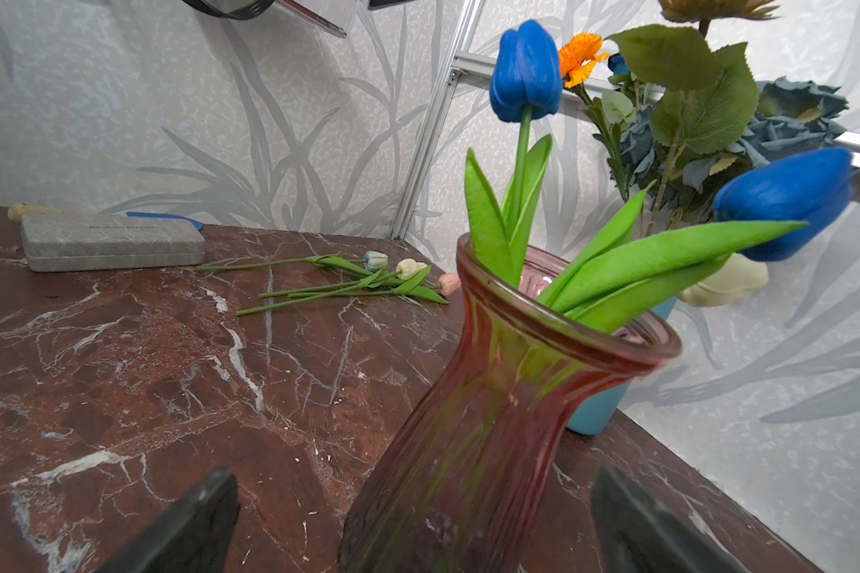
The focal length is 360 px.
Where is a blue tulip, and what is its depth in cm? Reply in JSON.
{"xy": [800, 187], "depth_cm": 13.6}
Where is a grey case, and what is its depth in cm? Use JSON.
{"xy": [68, 242], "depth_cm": 37.2}
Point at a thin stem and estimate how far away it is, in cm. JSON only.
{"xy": [311, 258], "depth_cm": 59.7}
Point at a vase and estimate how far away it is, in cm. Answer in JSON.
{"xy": [443, 510], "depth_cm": 17.2}
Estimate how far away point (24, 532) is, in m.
0.196
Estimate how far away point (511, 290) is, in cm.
12.8
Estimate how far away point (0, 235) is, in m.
0.394
